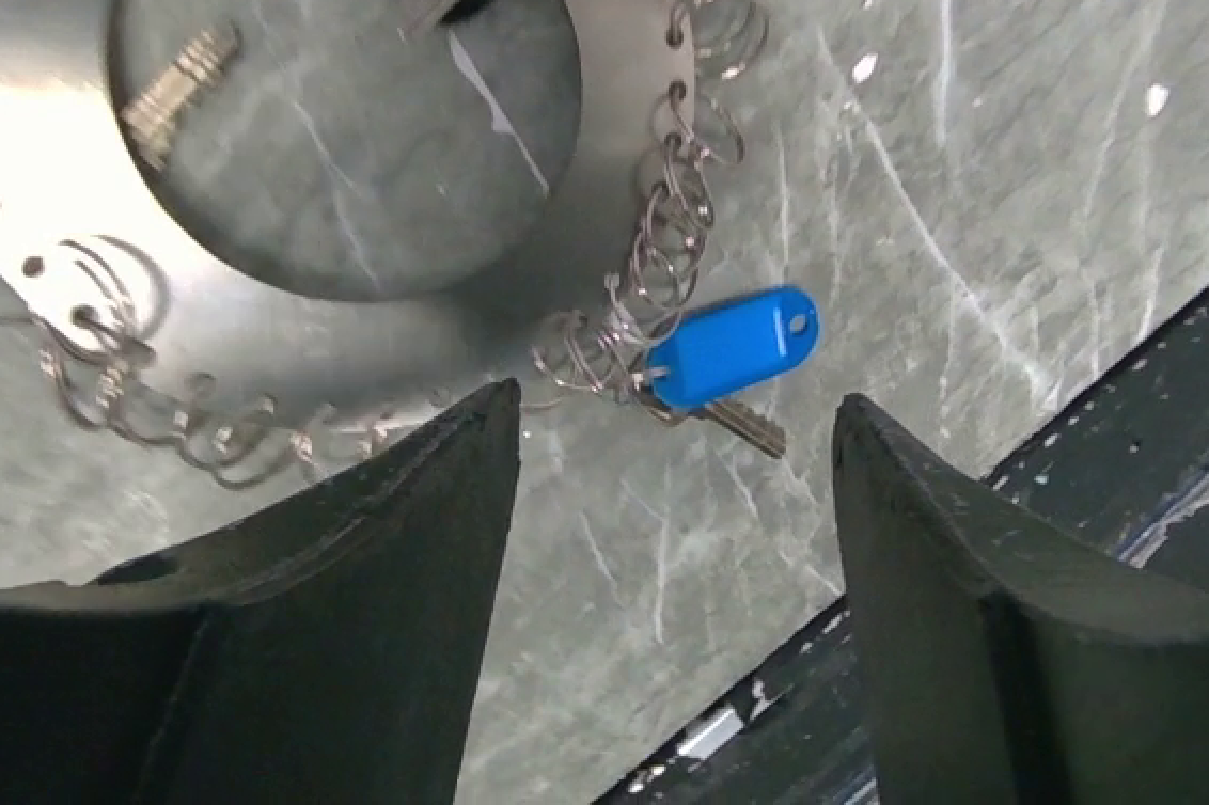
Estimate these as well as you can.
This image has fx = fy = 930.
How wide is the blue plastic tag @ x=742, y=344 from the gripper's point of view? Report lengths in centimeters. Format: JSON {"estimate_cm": 2.2}
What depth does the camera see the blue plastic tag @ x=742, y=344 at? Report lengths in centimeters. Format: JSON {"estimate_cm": 23.2}
